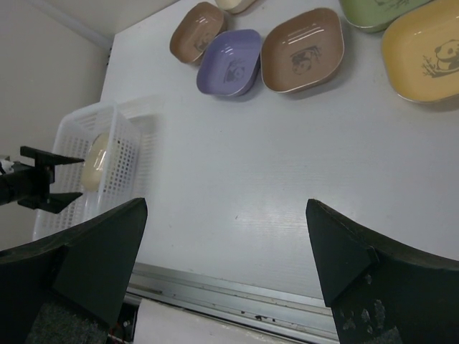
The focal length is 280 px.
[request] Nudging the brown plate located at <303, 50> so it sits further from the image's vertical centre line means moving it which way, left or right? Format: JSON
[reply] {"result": "right"}
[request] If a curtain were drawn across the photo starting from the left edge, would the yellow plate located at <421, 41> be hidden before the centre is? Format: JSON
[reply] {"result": "no"}
